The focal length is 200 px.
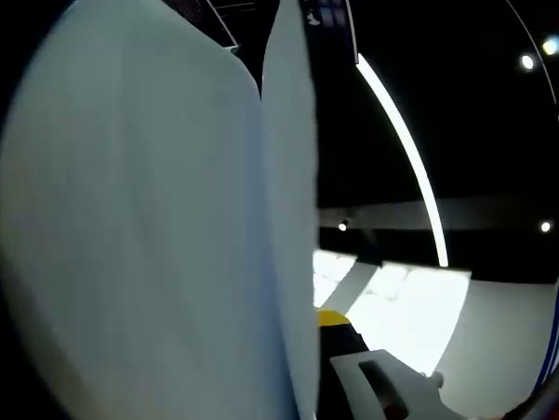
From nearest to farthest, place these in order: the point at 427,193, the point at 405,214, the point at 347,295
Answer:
the point at 427,193 → the point at 405,214 → the point at 347,295

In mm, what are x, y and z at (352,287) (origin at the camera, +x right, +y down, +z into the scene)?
(1311, 1410, 3220)

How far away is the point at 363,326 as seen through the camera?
2.405 meters

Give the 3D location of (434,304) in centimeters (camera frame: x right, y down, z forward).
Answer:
(211.4, 130.4, 183.1)

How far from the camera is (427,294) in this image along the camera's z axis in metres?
2.052

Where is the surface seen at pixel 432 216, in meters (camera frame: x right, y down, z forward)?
(1.675, 0.061, 1.675)

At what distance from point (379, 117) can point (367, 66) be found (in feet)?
2.739

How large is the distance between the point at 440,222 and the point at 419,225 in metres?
0.577

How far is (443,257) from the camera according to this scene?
1798mm

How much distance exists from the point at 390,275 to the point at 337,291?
104.2 cm

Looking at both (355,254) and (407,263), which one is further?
(355,254)

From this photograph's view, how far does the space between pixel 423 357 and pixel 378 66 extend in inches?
136.43

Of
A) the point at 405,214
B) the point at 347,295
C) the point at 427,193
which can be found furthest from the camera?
the point at 347,295

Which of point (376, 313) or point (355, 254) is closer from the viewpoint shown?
point (376, 313)

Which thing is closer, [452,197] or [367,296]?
[452,197]

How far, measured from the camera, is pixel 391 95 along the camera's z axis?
1298 mm

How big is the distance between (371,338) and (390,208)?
1910 mm

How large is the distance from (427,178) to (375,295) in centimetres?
213.9

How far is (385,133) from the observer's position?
6.544 feet

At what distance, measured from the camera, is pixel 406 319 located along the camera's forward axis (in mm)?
1993

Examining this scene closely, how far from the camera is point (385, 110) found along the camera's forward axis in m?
1.416

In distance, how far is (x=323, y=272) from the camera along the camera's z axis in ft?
13.337

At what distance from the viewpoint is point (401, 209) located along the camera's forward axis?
2.296m
